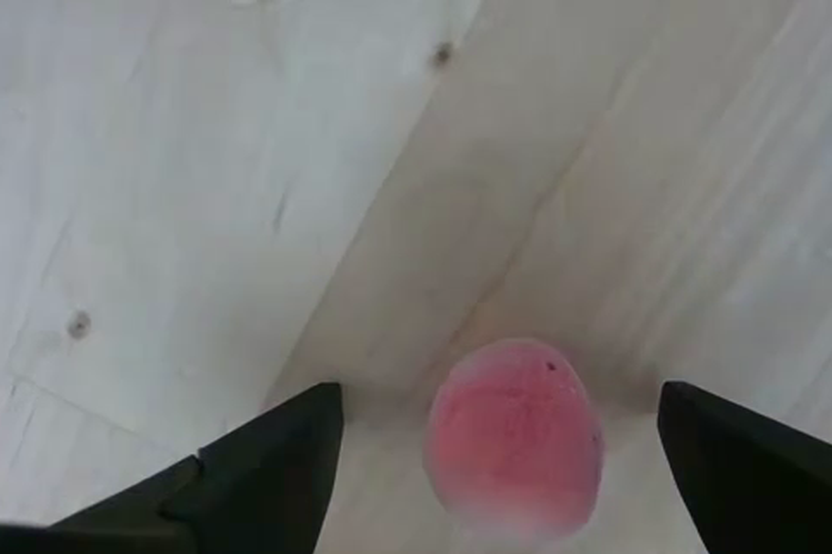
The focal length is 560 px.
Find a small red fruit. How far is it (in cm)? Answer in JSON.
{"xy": [514, 436], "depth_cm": 8.8}
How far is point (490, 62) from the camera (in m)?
0.097
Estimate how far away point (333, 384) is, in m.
0.106
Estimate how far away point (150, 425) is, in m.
0.110
